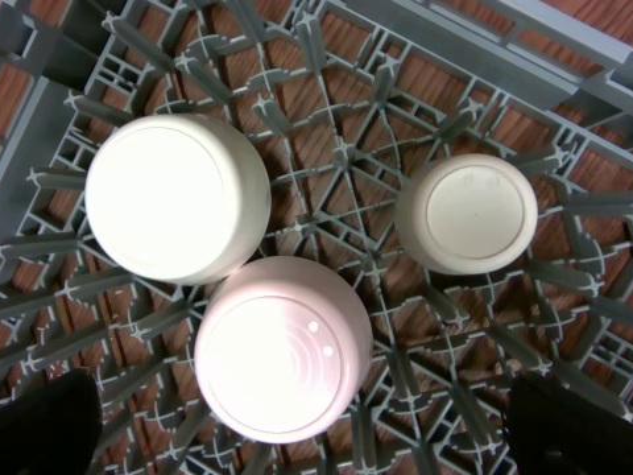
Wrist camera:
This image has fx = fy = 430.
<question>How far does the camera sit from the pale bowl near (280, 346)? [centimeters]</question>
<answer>24.4 centimeters</answer>
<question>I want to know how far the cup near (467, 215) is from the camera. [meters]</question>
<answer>0.203 meters</answer>
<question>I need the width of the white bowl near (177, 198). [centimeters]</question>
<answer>11.3 centimeters</answer>
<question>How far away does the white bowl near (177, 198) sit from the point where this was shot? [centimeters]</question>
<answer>25.0 centimeters</answer>
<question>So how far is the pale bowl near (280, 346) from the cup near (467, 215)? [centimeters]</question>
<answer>12.3 centimeters</answer>
